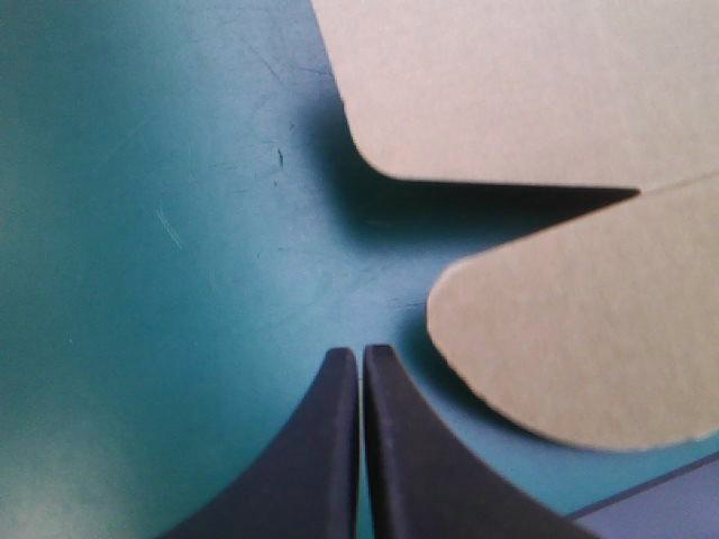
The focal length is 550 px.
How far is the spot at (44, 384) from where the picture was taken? 20.4cm.
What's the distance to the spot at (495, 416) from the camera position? 21.7cm.
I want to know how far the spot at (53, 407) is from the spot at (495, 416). 16.4cm.
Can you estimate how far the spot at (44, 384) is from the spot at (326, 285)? 10.8cm.
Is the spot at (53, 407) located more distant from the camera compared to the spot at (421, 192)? No.
